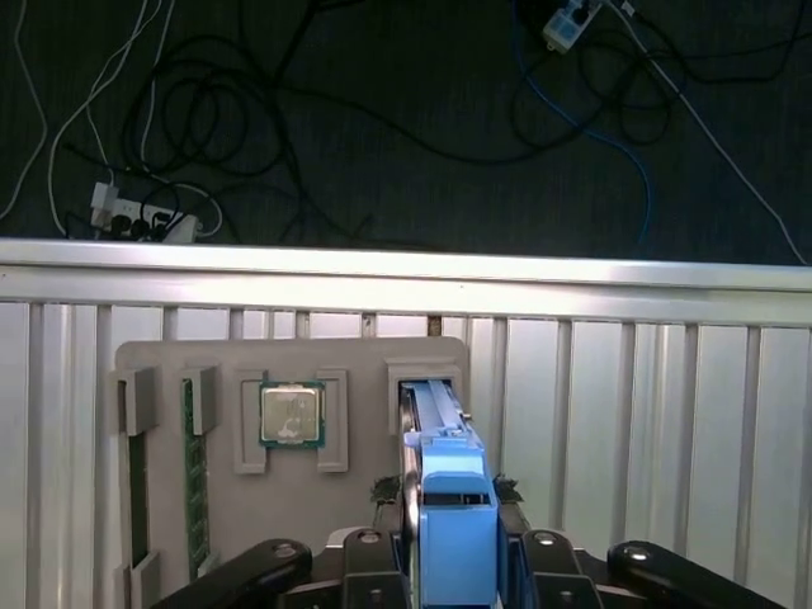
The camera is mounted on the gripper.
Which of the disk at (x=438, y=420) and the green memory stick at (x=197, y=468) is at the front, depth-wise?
The disk is in front.
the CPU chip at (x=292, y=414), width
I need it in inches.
Best guess: 1.4 in.
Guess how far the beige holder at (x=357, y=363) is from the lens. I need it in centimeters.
The depth is 29.6 cm.
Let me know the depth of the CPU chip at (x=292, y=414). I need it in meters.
I'd say 0.283 m.
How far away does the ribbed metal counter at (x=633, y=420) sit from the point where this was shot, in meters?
The ribbed metal counter at (x=633, y=420) sits about 0.309 m away.
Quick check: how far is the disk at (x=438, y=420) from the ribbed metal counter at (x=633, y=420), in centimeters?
~18.6 cm
